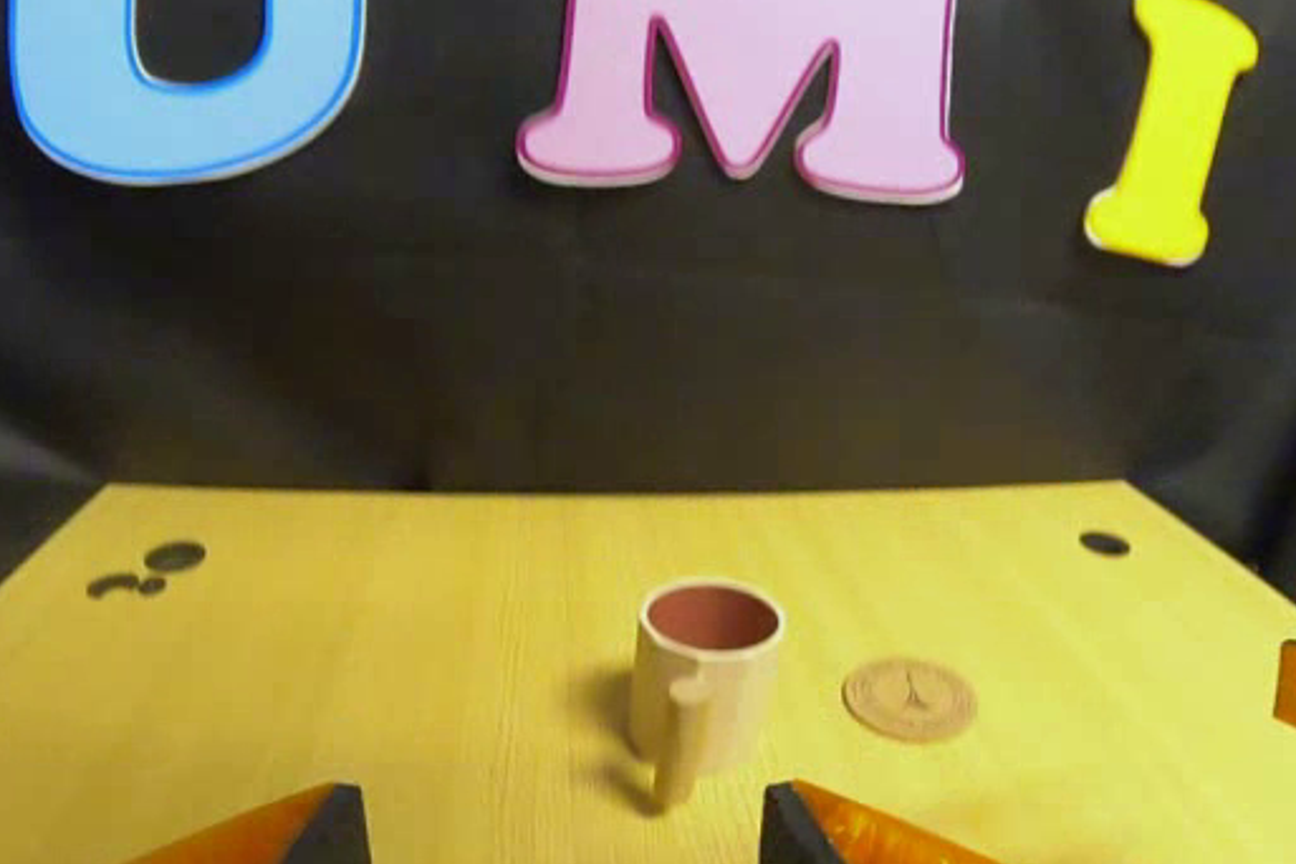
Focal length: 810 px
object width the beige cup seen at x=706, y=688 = 66 millimeters
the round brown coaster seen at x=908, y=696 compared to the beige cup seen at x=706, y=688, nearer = The beige cup
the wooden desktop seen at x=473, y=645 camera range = 516 millimeters
